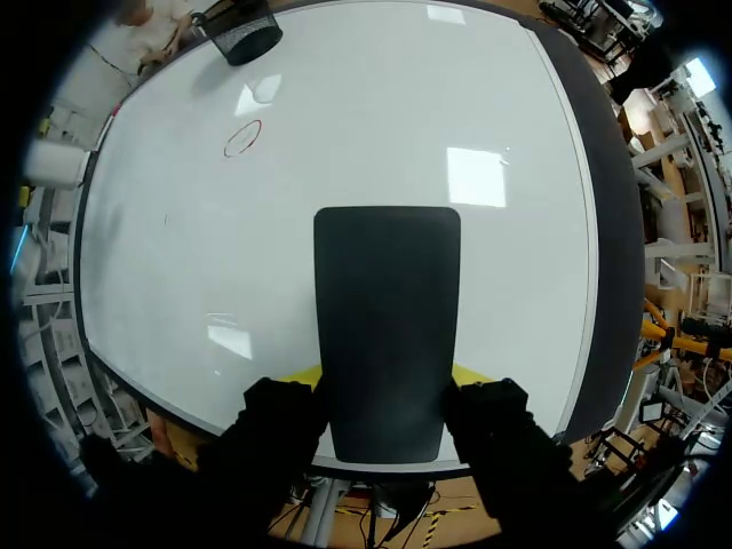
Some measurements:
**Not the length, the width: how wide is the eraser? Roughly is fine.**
47 millimeters

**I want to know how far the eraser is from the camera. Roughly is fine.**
79 millimeters

